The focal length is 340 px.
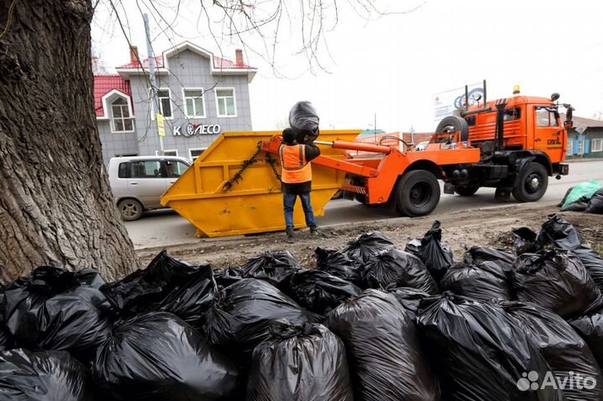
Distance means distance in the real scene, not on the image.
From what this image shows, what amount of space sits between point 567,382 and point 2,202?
306 cm

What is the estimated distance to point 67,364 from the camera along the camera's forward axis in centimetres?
132

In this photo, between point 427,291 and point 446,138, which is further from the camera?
point 446,138

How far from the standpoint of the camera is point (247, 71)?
16.8 metres

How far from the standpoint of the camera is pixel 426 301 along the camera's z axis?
5.29 ft

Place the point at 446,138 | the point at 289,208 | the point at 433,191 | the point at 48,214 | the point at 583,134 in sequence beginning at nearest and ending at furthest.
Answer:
1. the point at 48,214
2. the point at 289,208
3. the point at 433,191
4. the point at 446,138
5. the point at 583,134

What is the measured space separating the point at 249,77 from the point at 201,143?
4.40 metres

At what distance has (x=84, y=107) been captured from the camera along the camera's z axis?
97.0 inches

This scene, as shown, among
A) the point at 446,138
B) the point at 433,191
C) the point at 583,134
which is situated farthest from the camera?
the point at 583,134

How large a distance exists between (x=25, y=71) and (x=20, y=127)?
341 mm

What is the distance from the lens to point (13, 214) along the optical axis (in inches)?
81.5

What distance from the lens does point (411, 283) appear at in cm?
220

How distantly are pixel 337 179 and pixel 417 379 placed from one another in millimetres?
4933

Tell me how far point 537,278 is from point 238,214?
4.39 metres

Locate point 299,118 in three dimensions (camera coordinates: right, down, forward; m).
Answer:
(-0.03, -1.28, 5.36)

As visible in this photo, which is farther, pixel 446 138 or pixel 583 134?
pixel 583 134

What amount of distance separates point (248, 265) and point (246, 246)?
273cm

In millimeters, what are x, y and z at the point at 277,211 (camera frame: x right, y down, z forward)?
(-409, 187, 5806)

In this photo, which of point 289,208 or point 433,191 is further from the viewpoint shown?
point 433,191

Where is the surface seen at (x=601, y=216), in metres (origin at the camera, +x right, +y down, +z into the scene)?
(4.79, 0.26, 5.44)

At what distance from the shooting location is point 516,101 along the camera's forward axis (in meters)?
7.84

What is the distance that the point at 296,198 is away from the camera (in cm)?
544

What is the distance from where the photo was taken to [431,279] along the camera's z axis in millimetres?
2293
